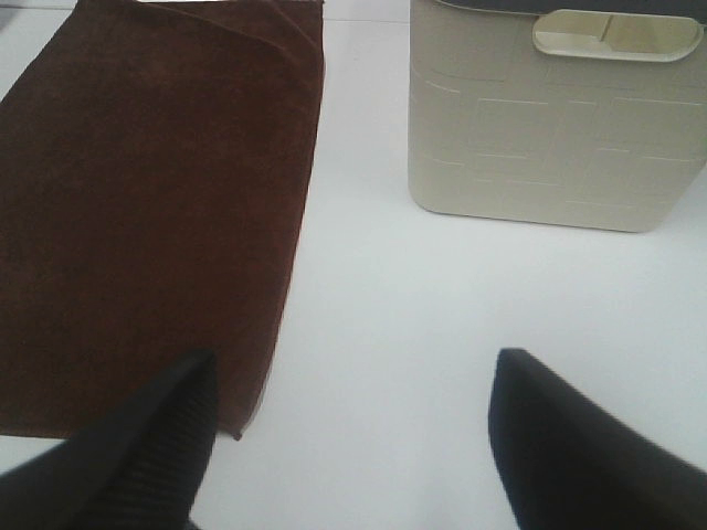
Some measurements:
I need to know which is nearer the camera, pixel (71, 200) or pixel (111, 300).
A. pixel (111, 300)
B. pixel (71, 200)
Answer: A
Estimate, in the real 3D scene, the distance from pixel (328, 292) to pixel (71, 200).
A. 0.039 m
B. 0.240 m
C. 0.131 m
D. 0.071 m
Answer: B
Between pixel (25, 67) and pixel (383, 363), what's the distance?
A. 0.968 m
B. 0.504 m
Answer: B
Range to pixel (669, 416)?
A. 0.537 m
B. 0.363 m
C. 0.166 m
D. 0.246 m
Answer: B
camera to pixel (328, 292) distance pls
A. 0.815 m
B. 0.425 m
Answer: B
distance camera pixel (192, 496)
A. 0.045 m
B. 0.107 m
C. 0.069 m
D. 0.166 m
Answer: B
Tell me the distance from the viewpoint to pixel (25, 67).
A. 0.594 m
B. 0.310 m
Answer: A
In three-dimensional space, how far apart are pixel (192, 496) and pixel (669, 416)?
A. 0.355 m
B. 0.167 m
Answer: A
